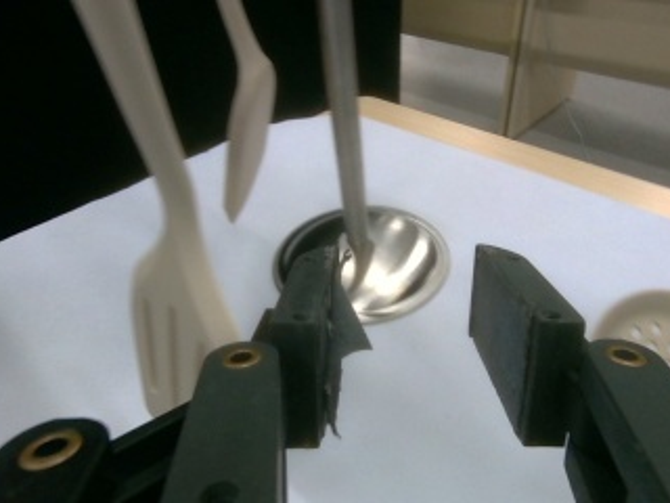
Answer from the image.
How far from the camera would you say the spatula at x=168, y=302 is in millimetres? Leave out the unit. Answer: 177
please estimate depth for the point at x=470, y=202
(Unit: millimetres) Leave out the unit. Answer: 430
Next: the point at x=589, y=84 or the point at x=534, y=34, which is closer to the camera? Answer: point at x=534, y=34
